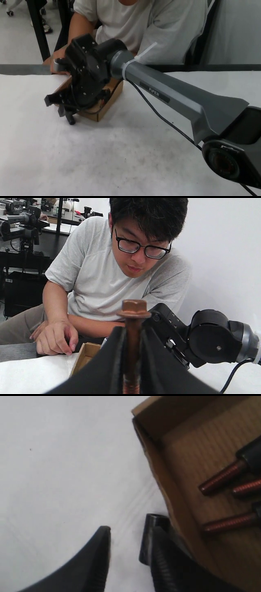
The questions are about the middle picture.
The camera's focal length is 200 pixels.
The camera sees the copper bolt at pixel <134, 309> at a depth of 11.2 centimetres.
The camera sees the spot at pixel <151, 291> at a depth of 63.1 centimetres.
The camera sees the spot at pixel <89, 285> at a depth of 68.6 centimetres.
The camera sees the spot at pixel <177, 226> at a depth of 42.3 centimetres.
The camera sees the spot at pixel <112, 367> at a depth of 7.5 centimetres.
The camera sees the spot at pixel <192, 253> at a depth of 102.3 centimetres.
